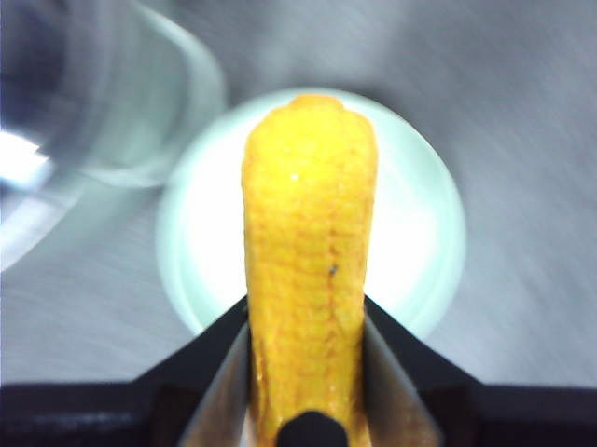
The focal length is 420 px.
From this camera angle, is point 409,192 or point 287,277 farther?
point 409,192

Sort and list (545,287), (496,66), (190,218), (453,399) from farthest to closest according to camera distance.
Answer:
(545,287) → (496,66) → (190,218) → (453,399)

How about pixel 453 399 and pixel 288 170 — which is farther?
pixel 288 170

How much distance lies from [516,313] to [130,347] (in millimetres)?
297

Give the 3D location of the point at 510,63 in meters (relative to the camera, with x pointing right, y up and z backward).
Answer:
(0.147, 0.115, -0.305)

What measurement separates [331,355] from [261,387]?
0.019 m

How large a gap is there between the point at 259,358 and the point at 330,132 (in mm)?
57

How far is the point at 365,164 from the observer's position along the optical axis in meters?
0.100

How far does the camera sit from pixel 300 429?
88 millimetres

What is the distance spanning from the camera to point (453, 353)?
1.105 feet

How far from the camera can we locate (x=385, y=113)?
0.273 metres

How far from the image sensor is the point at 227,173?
0.935 ft

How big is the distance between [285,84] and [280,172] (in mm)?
209

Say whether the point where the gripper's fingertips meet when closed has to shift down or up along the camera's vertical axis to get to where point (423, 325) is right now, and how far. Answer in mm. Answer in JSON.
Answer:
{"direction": "down", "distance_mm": 49}

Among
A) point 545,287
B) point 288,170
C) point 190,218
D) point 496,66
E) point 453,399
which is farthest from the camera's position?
point 545,287

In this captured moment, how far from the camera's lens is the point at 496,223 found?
32.3 cm

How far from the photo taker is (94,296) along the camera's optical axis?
0.977 feet

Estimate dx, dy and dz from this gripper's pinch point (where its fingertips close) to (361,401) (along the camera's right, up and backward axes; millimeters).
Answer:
(14, -20, 26)

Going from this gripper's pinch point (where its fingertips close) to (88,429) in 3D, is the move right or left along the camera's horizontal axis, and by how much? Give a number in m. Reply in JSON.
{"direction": "left", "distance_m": 0.027}

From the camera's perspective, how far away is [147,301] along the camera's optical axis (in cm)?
30.3

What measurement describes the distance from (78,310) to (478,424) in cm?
30.5

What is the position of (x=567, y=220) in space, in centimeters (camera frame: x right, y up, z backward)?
(20.3, 0.2, -32.9)

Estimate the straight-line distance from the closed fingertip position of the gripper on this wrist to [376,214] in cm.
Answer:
18.3

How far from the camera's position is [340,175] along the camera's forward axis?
0.314 ft

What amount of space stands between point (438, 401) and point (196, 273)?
24.4 centimetres

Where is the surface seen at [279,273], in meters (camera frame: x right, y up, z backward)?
(-0.006, -0.012, -0.097)
